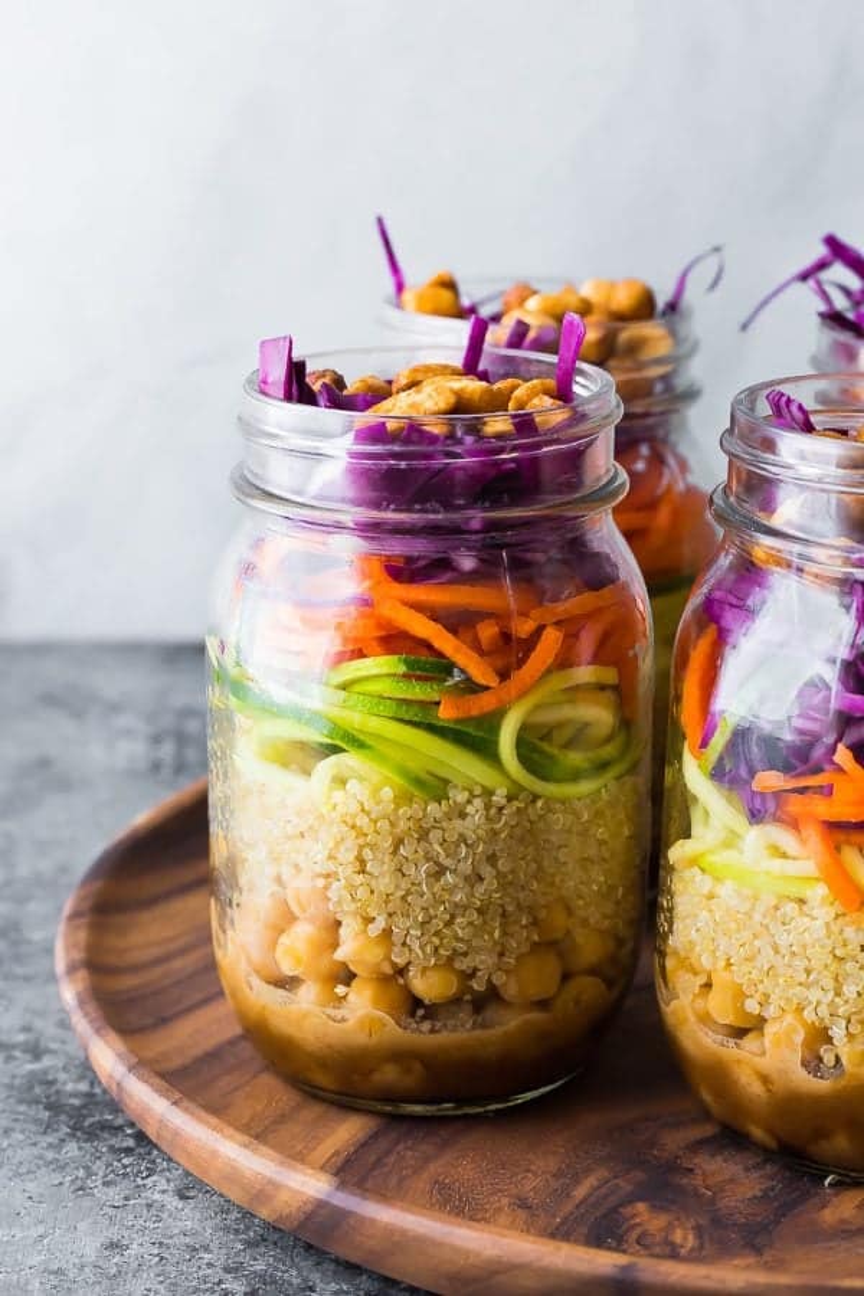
(1) Tell me the width of the mason jar at (428, 745) in the real world. (in millimeters) Reply in plain English.
Solution: roughly 77 mm
(2) Any idea how far the shredded red cabbage at (569, 354) is from the mason jar at (428, 745)? (in millimeters) Reply in plain English.
Solution: It's about 78 mm.
(3) What is the length of the mason jar at (428, 745) at its widest or tallest, whichever is longer? (in millimeters) Reply in plain English.
Solution: 136 mm, roughly.
(4) what length is the jar rim at (425, 458)
(in millimeters) Reply in plain English.
Solution: About 64 mm.
(5) How far is the mason jar at (428, 745) from where the picture was taken? (in millimeters) Reply in plain English.
Solution: Approximately 467 mm.
